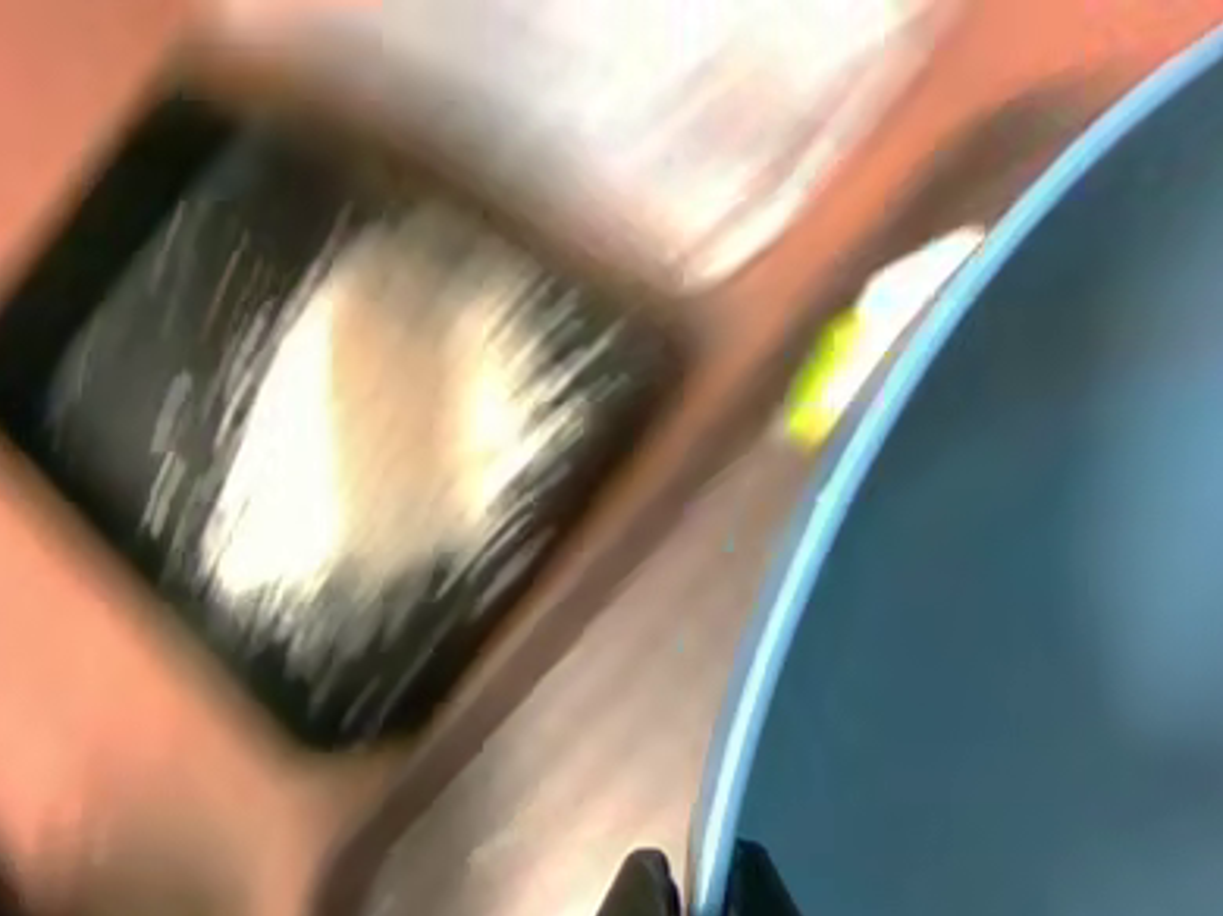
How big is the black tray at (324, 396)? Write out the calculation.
Real span: about 20.4 cm
Edge pixels: (154, 587), (458, 192)
Span in the image = sqrt((458 - 154)^2 + (587 - 192)^2) = 498 px
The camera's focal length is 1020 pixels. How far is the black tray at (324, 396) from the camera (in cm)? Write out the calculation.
Depth = focal length * real span / span in the image = 1020 * 20.4 / 498 = 41.8 cm
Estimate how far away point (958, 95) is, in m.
0.369
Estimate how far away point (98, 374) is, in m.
0.448
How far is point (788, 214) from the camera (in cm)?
37.4
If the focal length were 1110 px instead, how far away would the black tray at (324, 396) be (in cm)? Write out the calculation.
Depth = focal length * real span / span in the image = 1110 * 20.4 / 498 = 45.5 cm
